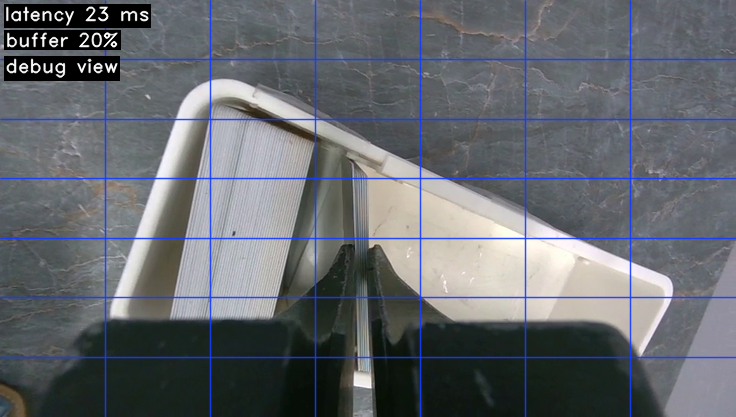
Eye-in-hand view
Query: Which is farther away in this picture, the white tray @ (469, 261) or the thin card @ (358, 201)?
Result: the white tray
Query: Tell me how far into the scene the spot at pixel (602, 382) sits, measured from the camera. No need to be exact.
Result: 0.03 meters
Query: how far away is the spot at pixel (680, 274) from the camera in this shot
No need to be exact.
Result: 0.32 meters
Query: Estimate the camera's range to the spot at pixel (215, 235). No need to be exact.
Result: 0.14 meters
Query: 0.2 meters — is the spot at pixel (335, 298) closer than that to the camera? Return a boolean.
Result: true
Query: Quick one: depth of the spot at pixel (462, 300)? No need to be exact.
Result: 0.24 meters
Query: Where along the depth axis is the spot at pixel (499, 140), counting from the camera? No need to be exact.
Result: 0.23 meters
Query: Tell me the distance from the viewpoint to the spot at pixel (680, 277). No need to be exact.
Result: 0.32 meters
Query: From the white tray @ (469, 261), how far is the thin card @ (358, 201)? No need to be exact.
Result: 0.13 meters
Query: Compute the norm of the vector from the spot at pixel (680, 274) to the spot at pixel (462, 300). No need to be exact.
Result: 0.22 meters
